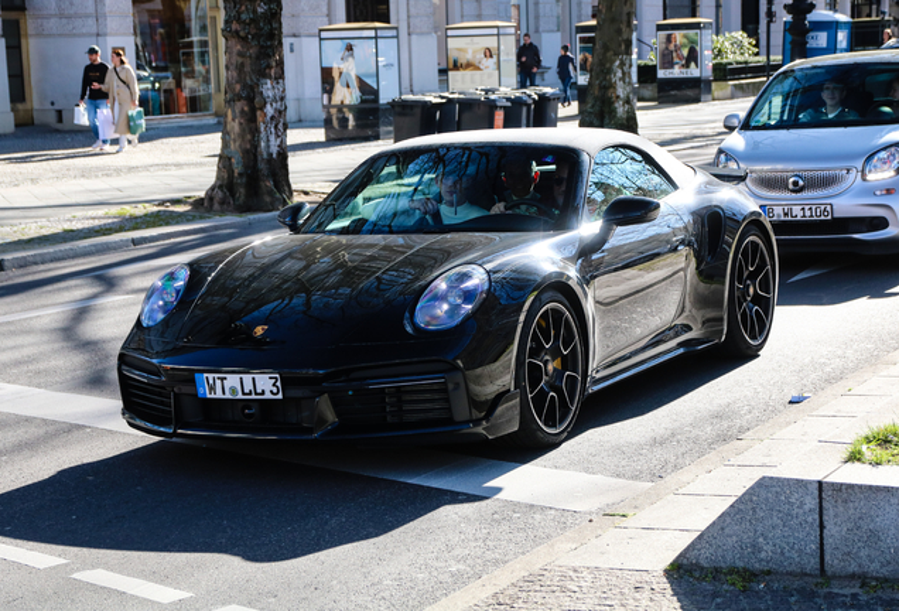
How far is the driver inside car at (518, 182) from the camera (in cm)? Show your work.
Edges: (515, 157), (515, 213)
Real span ~ 26.0 cm
Apparent span = 213 - 157 = 56 px
Focal length ~ 1260 px
Distance = focal length * real span / apparent span = 1260 * 26.0 / 56 = 585.0 cm
